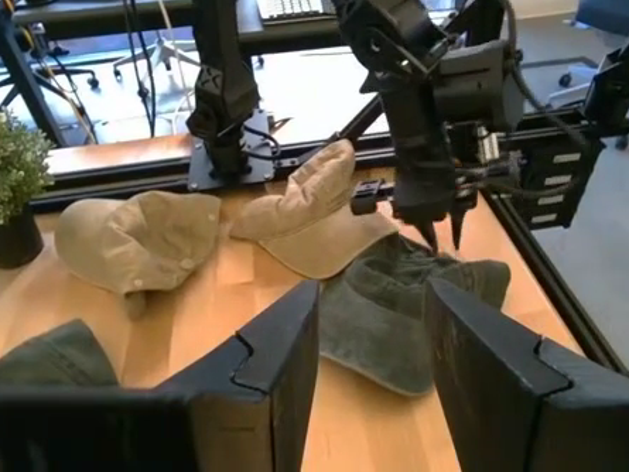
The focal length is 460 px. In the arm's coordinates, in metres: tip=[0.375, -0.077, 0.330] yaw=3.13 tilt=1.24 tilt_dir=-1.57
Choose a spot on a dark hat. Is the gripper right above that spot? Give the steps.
Dark hat: pixel (60, 358)
Where the gripper would land: below the image
Error right in the image ~ -0.277 m
Error up in the image ~ 0.186 m
Image right, in the arm's axes = (cos(yaw), sin(yaw)) = (cos(3.13), sin(3.13)) = (-1.000, 0.012)
Image up, in the arm's axes = (-sin(yaw), cos(yaw)) = (-0.012, -1.000)
Move = error right * image right + error up * image up = -0.277 * (-1.000, 0.012) + 0.186 * (-0.012, -1.000) = (0.275, -0.189) m
New position = tip + move = (0.375, -0.077) + (0.275, -0.189) = (0.650, -0.266) m
Length of the move = sqrt(0.275**2 + (-0.189)**2) = 0.334 m
Lined up (within 0.02 m)? 0.334 >= 0.02, so no
